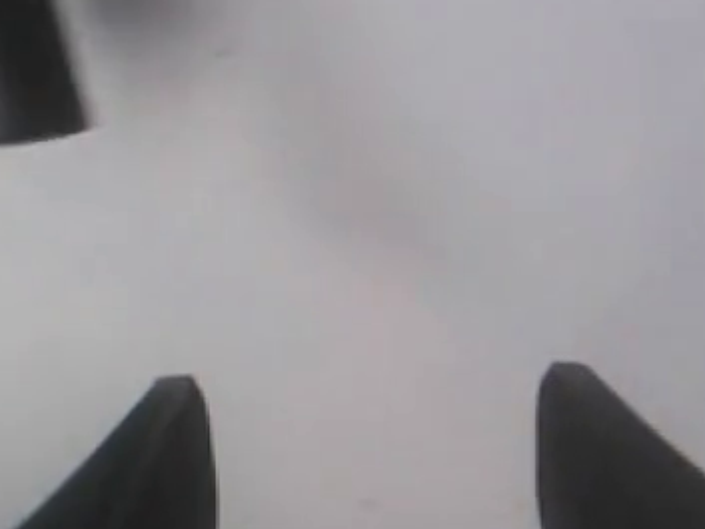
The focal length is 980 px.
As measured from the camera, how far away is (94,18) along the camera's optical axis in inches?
8.78

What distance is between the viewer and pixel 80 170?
233 millimetres

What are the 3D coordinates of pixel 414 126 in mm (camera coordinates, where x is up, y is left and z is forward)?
(31, -14, 217)

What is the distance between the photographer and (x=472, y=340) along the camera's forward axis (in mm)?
227

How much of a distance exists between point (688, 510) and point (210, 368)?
0.163m

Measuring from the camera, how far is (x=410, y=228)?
222mm

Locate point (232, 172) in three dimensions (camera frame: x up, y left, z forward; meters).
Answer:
(0.021, 0.028, 0.226)

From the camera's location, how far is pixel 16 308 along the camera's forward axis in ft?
0.810

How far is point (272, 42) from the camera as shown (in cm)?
21.7

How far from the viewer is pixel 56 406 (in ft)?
0.830

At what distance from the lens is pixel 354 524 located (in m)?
0.247

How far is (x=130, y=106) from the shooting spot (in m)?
0.227

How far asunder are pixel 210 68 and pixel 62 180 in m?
0.046

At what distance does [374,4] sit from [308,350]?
81 millimetres

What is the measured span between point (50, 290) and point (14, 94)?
2.71 inches

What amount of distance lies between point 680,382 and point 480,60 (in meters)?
0.084

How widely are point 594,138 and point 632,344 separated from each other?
0.047 m

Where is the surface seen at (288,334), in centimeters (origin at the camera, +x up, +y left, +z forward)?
(-1.7, 1.5, 23.4)
